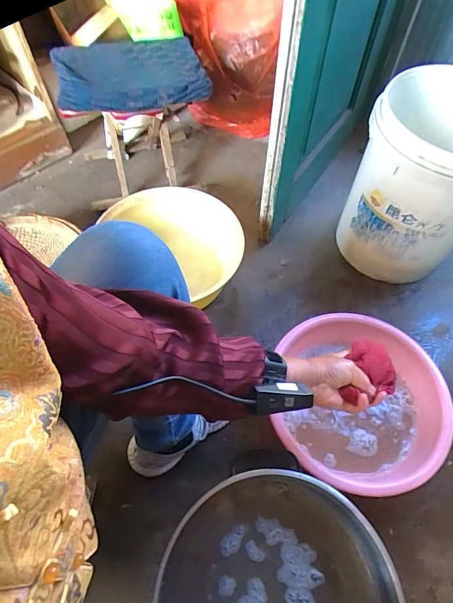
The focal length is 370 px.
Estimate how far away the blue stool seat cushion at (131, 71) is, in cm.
84.0
